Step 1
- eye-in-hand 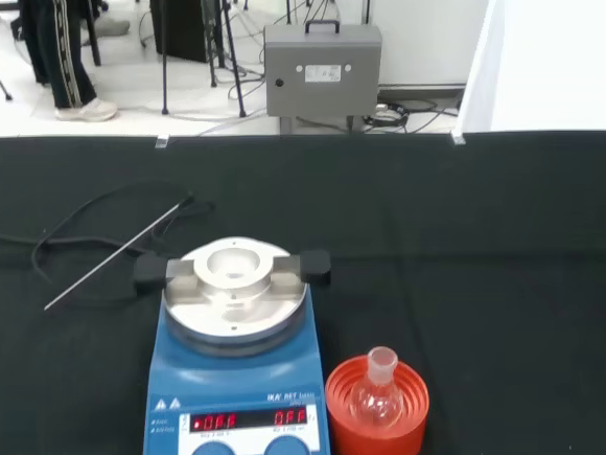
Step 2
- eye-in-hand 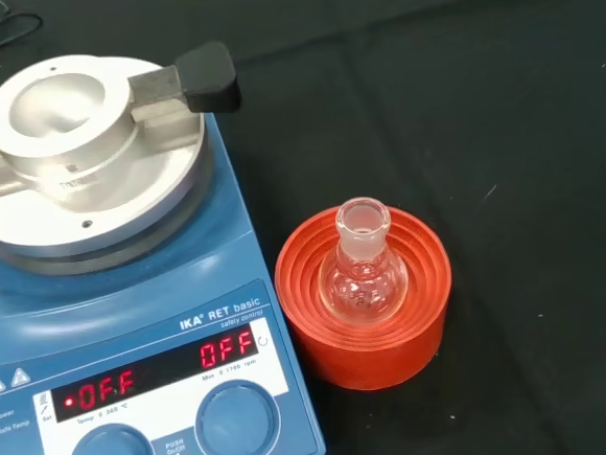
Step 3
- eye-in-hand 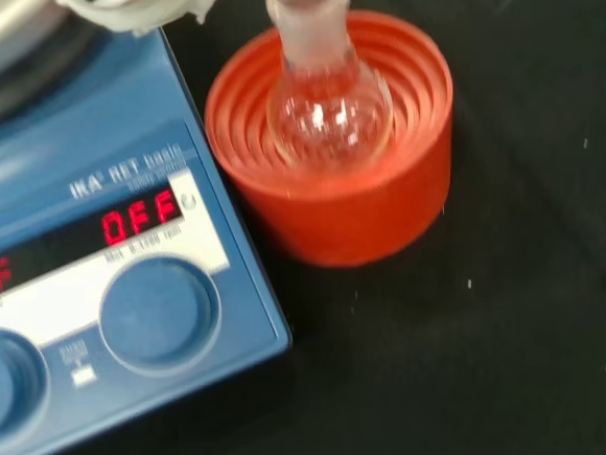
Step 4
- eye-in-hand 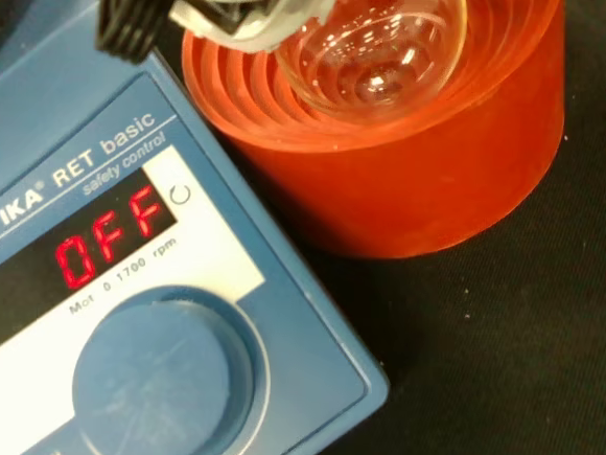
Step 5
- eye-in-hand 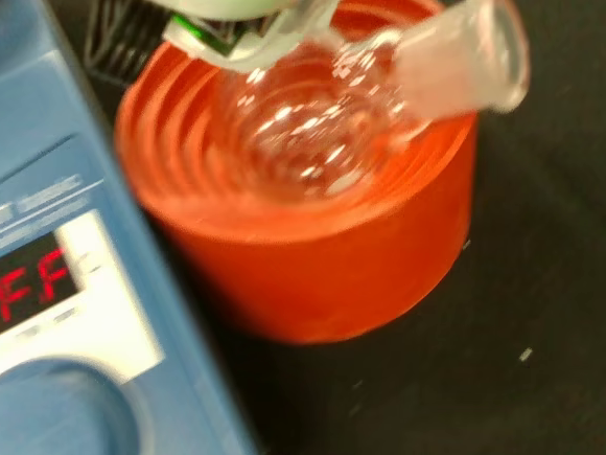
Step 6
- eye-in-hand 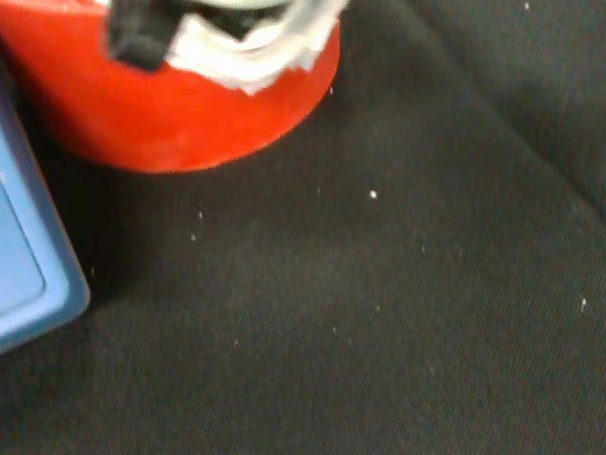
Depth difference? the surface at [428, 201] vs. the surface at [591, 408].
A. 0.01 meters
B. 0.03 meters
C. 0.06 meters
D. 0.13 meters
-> B.
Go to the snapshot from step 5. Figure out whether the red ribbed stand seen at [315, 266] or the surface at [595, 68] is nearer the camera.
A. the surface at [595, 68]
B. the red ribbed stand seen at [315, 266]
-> B.
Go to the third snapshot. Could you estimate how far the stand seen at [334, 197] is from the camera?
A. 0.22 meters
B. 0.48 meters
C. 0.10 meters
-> A.
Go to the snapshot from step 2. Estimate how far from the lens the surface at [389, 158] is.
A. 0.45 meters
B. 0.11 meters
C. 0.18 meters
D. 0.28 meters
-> A.
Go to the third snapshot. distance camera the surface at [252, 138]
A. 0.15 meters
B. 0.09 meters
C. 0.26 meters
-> C.
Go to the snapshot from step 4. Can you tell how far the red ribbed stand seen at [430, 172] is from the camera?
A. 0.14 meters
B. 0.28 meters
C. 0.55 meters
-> A.
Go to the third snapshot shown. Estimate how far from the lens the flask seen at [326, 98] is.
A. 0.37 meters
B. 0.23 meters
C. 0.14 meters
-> B.
